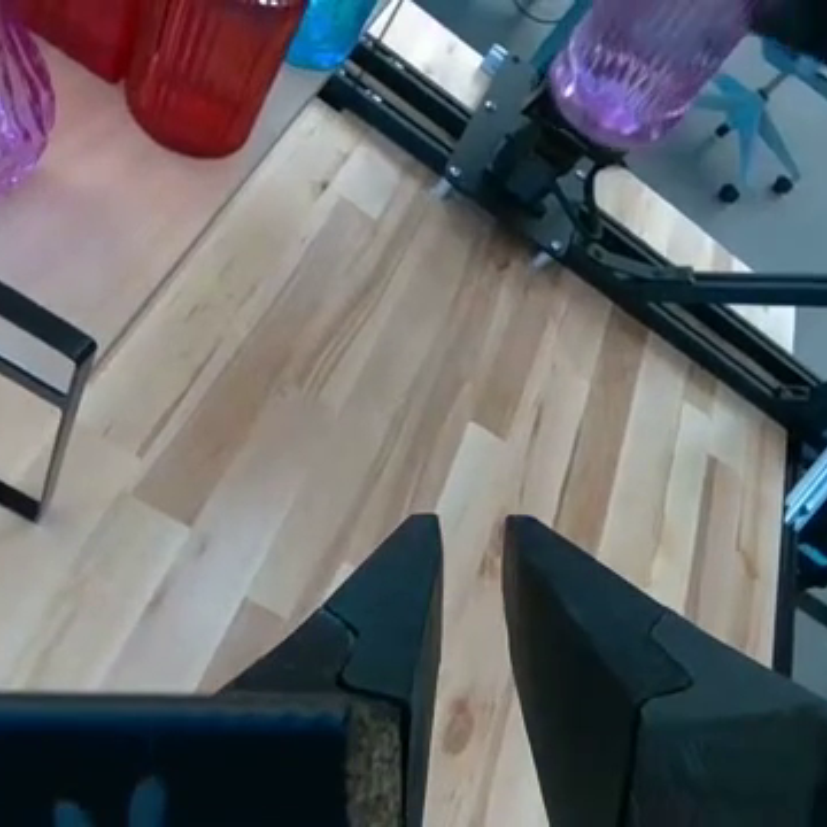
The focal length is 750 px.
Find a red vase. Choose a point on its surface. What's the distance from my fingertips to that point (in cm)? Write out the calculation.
Where the fingertips would meet: at (482, 549), depth ≈ 11.0 cm
Red vase: at (212, 42), depth ≈ 29.6 cm
Forward = object depth − fingertip depth = 29.6 − 11.0 = 18.6 cm
Right of the fingertips ≈ -9.1 cm
Down from the fingertips ≈ -17.0 cm
Straight-line distance = √(forward² + right² + down²) = √(18.6² + (-9.1)² + (-17.0)²) = 26.8 cm
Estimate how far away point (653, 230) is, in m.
0.76
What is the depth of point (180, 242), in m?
0.32
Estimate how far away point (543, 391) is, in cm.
59.9
